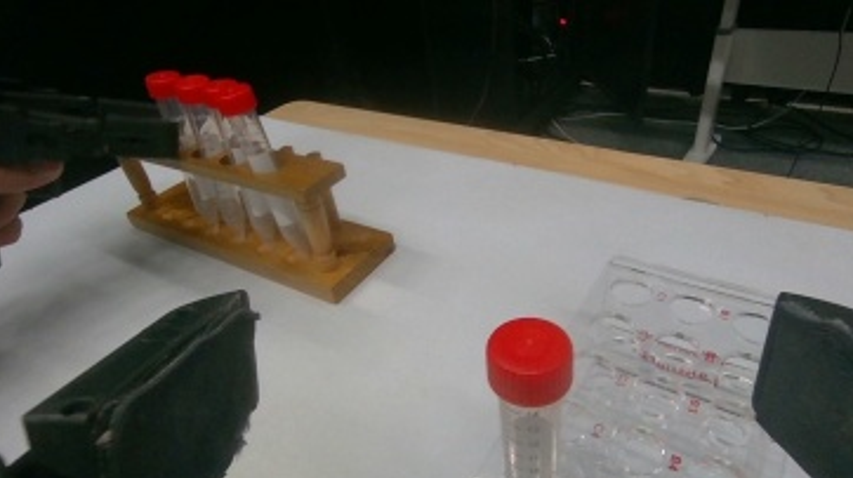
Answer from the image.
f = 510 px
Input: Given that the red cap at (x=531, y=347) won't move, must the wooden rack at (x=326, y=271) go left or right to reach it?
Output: right
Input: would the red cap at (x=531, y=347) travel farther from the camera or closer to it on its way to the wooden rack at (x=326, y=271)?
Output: farther
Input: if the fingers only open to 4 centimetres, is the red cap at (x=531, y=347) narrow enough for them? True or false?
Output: true
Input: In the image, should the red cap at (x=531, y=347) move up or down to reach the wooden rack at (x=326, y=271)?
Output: up
